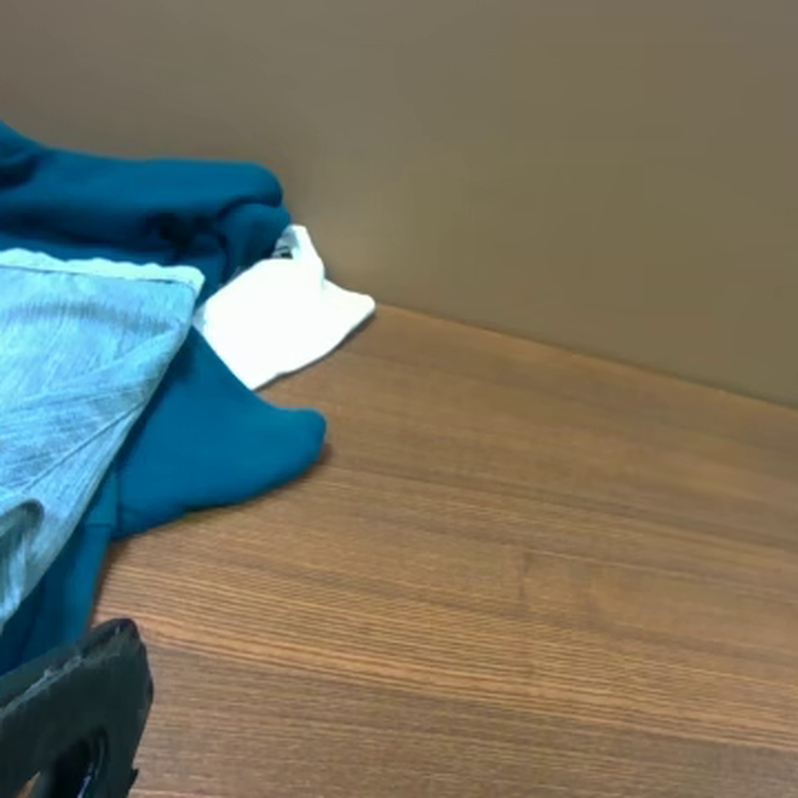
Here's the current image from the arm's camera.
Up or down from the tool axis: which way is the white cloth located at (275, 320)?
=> Shift down.
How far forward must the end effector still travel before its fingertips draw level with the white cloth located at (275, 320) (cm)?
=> Estimated 40.0 cm.
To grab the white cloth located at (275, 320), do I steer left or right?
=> Left, as far as I can tell.
